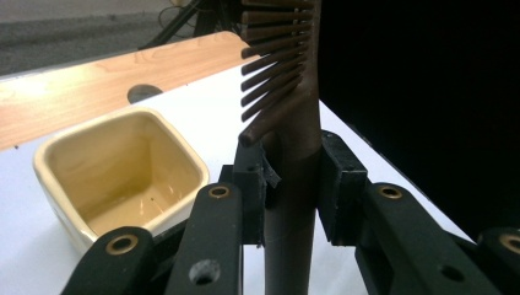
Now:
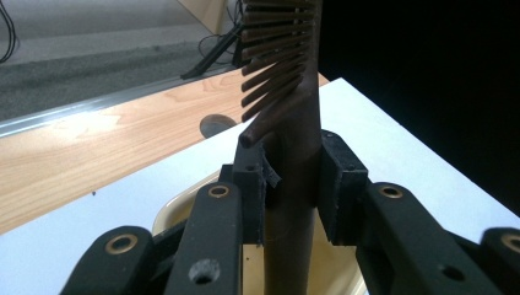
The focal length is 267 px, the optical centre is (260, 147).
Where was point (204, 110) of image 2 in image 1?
[133, 80]
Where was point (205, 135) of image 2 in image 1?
[131, 102]
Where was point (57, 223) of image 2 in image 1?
out of view
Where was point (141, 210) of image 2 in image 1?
hidden
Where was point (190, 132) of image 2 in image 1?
[118, 99]
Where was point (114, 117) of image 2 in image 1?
[44, 83]
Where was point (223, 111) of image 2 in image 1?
[152, 81]
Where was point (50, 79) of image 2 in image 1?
out of view
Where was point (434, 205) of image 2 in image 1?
hidden
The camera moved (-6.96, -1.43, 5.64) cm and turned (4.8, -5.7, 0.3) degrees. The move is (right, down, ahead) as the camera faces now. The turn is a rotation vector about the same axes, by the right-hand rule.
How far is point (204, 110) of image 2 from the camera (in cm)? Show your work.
Same point in image 1: (133, 80)
Lens distortion: small
Corrected for the turn = (133, 80) rotated by (-4.8, 5.7, -0.3) degrees = (166, 106)
Disparity in x = 166 - 204 = -38 px
Pixels from centre = 166 - 260 = -94 px
Depth = (focal length * move right - pixels from centre * move ahead) / disparity = (267 * (-6.96) - (-94) * 5.64) / (-38) = (-1858.32 - (-530.16)) / (-38) = -1328.16 / (-38) = 35.0 cm
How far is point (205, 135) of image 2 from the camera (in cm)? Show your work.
Same point in image 1: (131, 102)
Lens distortion: small
Corrected for the turn = (131, 102) rotated by (-4.8, 5.7, -0.3) degrees = (163, 127)
Disparity in x = 163 - 205 = -42 px
Pixels from centre = 163 - 260 = -97 px
Depth = (focal length * move right - pixels from centre * move ahead) / disparity = (267 * (-6.96) - (-97) * 5.64) / (-42) = (-1858.32 - (-547.08)) / (-42) = -1311.24 / (-42) = 31.2 cm
